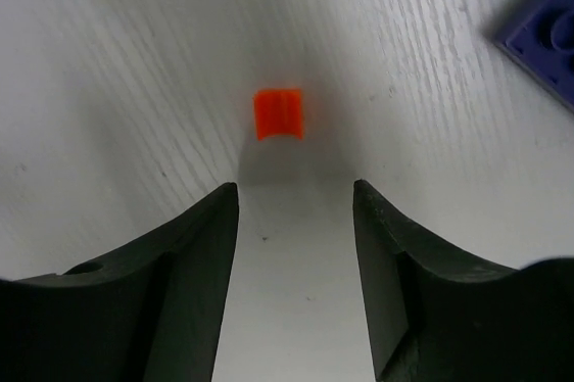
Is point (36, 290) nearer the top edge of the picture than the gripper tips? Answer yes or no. No.
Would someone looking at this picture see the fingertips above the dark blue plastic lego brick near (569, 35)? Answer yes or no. No.
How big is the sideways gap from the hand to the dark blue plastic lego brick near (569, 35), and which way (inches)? Roughly 3.4 in to the right for the dark blue plastic lego brick near (569, 35).
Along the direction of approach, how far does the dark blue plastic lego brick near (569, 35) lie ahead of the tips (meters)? About 0.025 m along the axis.
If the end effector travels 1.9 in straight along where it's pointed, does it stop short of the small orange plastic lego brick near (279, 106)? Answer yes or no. no
